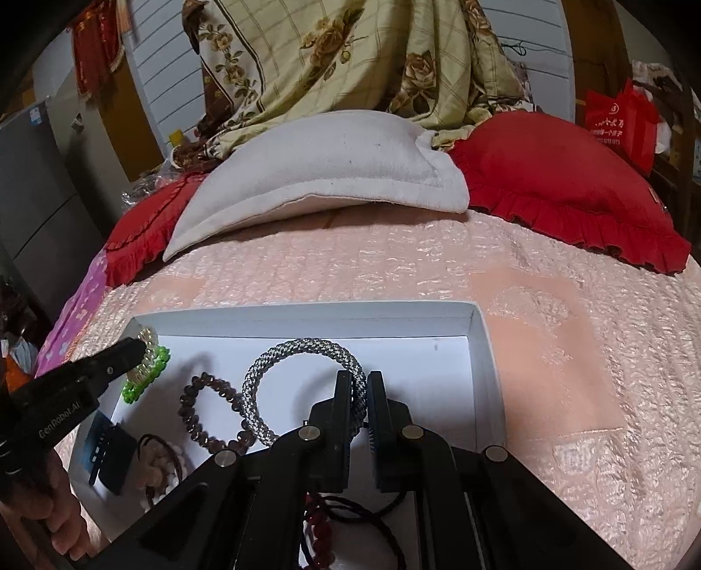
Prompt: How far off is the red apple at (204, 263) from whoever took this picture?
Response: Red apple not visible.

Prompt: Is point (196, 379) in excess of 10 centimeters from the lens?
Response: Yep.

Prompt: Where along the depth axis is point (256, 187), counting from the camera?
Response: Around 28.6 centimeters.

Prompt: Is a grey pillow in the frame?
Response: Yep.

